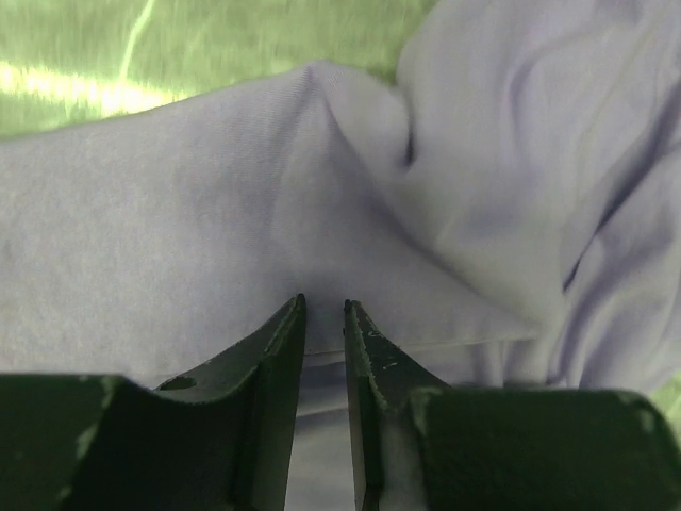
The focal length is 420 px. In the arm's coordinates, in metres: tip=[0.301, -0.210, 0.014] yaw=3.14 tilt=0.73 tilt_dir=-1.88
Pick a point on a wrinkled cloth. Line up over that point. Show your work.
Wrinkled cloth: pixel (491, 199)
Going straight down, the gripper lands at: (317, 301)
Error right in the picture ≈ 0.065 m
Error up in the picture ≈ 0.038 m
Picture right, in the arm's axes = (cos(yaw), sin(yaw)) = (cos(3.14), sin(3.14)) = (-1.000, 0.002)
Picture up, in the arm's axes = (-sin(yaw), cos(yaw)) = (-0.002, -1.000)
Move = error right * picture right + error up * picture up = 0.065 * (-1.000, 0.002) + 0.038 * (-0.002, -1.000) = (-0.065, -0.038) m
Target = tip + move = (0.301, -0.210) + (-0.065, -0.038) = (0.236, -0.248) m
Length of the move = sqrt((-0.065)^2 + (-0.038)^2) = 0.075 m
Lined up before the move (within 0.02 m)? 0.075 >= 0.02, so no
